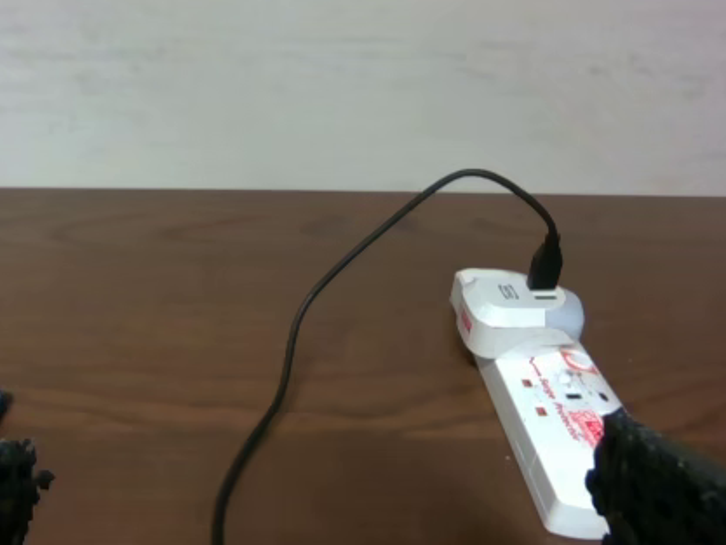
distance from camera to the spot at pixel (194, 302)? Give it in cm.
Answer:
Around 42.0 centimeters.
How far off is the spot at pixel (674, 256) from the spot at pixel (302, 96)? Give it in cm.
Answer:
About 37.5 centimeters, straight-line.
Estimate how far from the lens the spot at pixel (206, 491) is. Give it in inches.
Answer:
11.0 inches.
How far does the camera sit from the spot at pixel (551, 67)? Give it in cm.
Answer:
About 57.5 centimeters.
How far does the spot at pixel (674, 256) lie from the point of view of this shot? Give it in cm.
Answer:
That's 53.8 centimeters.
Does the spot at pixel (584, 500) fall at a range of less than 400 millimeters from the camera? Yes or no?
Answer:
Yes.
